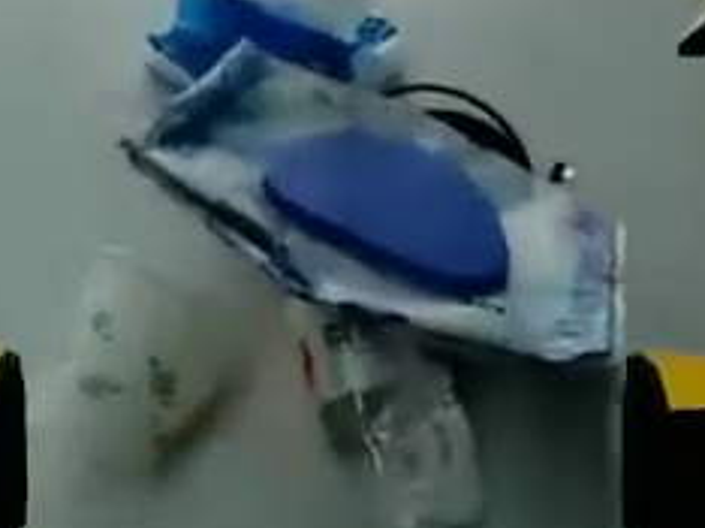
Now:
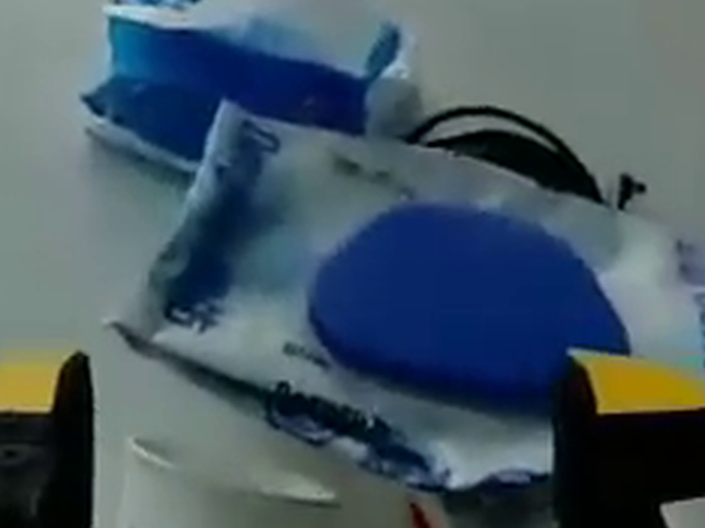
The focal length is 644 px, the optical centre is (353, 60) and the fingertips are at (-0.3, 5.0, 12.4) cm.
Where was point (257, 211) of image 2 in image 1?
[242, 109]
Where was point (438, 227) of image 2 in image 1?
[377, 150]
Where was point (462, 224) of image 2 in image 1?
[397, 152]
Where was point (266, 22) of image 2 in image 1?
out of view
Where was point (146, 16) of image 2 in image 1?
out of view
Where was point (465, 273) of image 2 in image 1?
[387, 177]
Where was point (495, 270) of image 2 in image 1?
[415, 188]
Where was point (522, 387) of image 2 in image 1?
[407, 260]
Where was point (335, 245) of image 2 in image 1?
[291, 141]
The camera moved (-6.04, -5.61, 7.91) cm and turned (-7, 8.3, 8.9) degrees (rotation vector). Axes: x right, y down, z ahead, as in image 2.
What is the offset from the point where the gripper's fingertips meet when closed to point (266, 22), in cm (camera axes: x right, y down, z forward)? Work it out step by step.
Match in image 1: out of view, so can't triangulate
Depth ~ 29.1 cm
Right of the camera = (x - centre x) * depth / focal length = (266 - 353) * 29.1 / 644 = -3.9 cm
Down from the camera = (y - centre y) * depth / focal length = (22 - 60) * 29.1 / 644 = -1.7 cm
From the fingertips = (right, down, depth) - fingertips = (-3.9, -1.7, 29.1) - (-0.3, 5.0, 12.4) = (-3.6, -6.7, 16.7) cm
Between the fingers? no
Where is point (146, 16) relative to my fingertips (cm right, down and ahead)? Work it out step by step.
Match in image 1: out of view, so can't triangulate
Depth ~ 29.9 cm
Right of the camera ~ -10.0 cm
Down from the camera ~ -2.1 cm
From the fingertips = (right, down, depth) - fingertips = (-10.0, -2.1, 29.9) - (-0.3, 5.0, 12.4) = (-9.7, -7.1, 17.5) cm
Between the fingers? no
